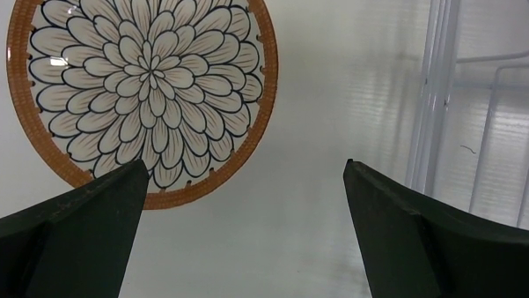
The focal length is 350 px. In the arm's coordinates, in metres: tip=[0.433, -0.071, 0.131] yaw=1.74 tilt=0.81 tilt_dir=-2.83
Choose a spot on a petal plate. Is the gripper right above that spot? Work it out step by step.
Petal plate: at (142, 59)
Spot straight below the gripper: (272, 138)
Gap right in the image ≈ -0.099 m
Gap up in the image ≈ 0.062 m
Image right, in the arm's axes = (cos(yaw), sin(yaw)) = (cos(1.74), sin(1.74)) = (-0.168, 0.986)
Image up, in the arm's axes = (-sin(yaw), cos(yaw)) = (-0.986, -0.168)
Move = gap right × image right + gap up × image up = -0.099 × (-0.168, 0.986) + 0.062 × (-0.986, -0.168) = (-0.044, -0.108) m
New position = tip + move = (0.433, -0.071) + (-0.044, -0.108) = (0.389, -0.179) m
Length of the move = √((-0.044)² + (-0.108)²) = 0.117 m
Lined up (within 0.02 m)? 0.117 ≥ 0.02, so no
